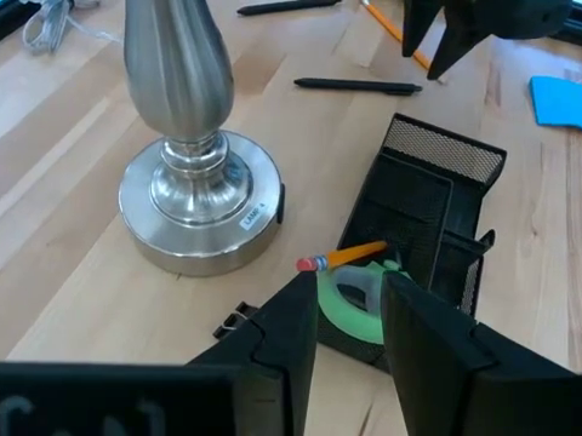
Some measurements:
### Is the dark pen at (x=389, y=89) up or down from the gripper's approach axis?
Up.

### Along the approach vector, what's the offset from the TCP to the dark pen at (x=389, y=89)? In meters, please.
0.366 m.

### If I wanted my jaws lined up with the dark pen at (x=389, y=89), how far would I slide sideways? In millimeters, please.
86 mm right.

